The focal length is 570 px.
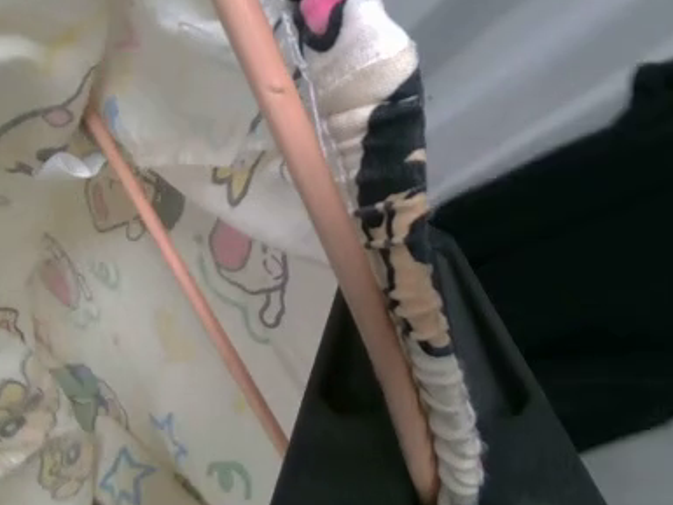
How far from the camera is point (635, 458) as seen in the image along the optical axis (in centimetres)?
114.1

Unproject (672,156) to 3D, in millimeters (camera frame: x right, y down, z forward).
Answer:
(335, -96, 553)

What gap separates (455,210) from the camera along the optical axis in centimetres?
79.1

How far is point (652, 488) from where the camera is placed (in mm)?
1116

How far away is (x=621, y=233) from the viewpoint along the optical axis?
53.9 centimetres

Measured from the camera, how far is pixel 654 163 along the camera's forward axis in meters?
0.563

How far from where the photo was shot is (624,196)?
0.557 m

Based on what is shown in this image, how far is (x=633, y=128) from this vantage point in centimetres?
63.3

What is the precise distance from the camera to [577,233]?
57.1 cm

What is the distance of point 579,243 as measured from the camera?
563 millimetres
